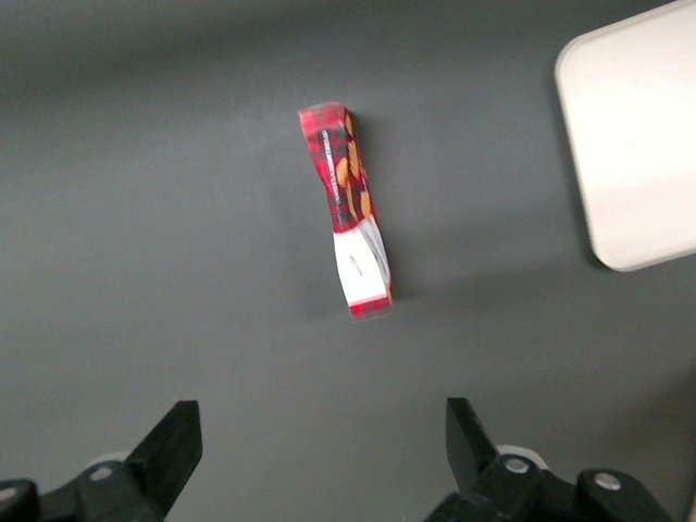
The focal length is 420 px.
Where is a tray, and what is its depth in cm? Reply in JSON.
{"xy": [636, 143], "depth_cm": 46.9}
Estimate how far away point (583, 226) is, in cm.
49.6
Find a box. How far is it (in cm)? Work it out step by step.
Pixel: (350, 208)
Endpoints: (322, 105), (375, 310)
Size in the image = √((375 − 322)² + (310 − 105)²) = 212 px
Physical size ≈ 21.3 cm
Distance from the camera = focal length × physical size / size in the image = 420 × 21.3 / 212 = 42.2 cm
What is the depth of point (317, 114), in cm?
40.0
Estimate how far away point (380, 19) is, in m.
0.456
